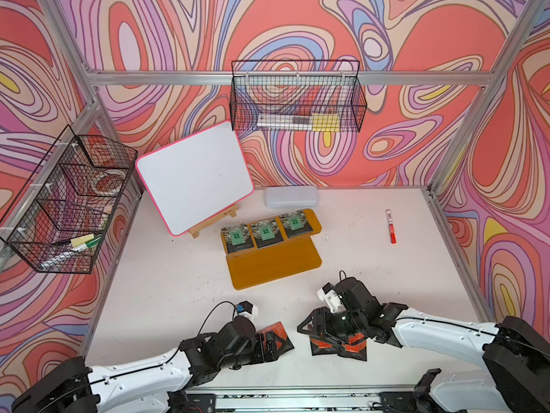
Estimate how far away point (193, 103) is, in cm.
99.9
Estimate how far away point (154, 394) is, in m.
0.549
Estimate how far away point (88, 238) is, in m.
0.741
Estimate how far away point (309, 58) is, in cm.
90.0
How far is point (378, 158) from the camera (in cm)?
116.5
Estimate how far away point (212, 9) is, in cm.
80.2
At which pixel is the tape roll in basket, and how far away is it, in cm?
(104, 183), 88.9 cm
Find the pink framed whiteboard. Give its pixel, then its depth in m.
(214, 174), 1.045 m
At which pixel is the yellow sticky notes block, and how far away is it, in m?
(324, 119), 0.922 m
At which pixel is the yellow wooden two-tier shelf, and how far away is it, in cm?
(256, 261), 101.6 cm
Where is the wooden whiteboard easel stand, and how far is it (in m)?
(194, 231), 1.037 m
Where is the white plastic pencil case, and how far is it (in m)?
(276, 196), 1.201 m
